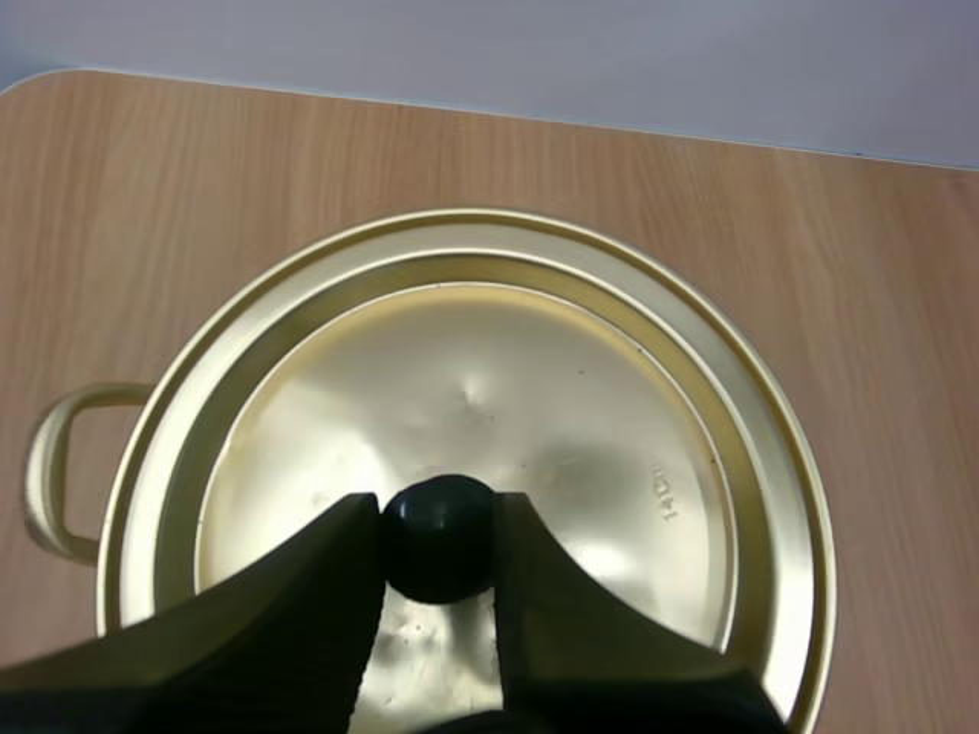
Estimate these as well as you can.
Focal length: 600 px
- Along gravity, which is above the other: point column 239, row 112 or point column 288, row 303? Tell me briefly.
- Point column 288, row 303 is higher.
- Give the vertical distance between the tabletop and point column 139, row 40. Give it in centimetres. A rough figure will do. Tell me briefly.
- It's 2 cm up.
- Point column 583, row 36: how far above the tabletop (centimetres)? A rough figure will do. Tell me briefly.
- Its height is 6 cm.
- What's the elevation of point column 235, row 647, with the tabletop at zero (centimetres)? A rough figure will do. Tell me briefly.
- It's 19 cm up.
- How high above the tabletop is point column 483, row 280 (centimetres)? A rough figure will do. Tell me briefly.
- Its height is 13 cm.
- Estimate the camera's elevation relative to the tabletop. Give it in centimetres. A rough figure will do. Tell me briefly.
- The camera is at 27 cm.
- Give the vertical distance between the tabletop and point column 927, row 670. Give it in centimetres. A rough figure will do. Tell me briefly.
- Its height is 0 cm.
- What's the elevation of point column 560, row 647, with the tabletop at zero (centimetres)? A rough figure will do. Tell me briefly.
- It's 20 cm up.
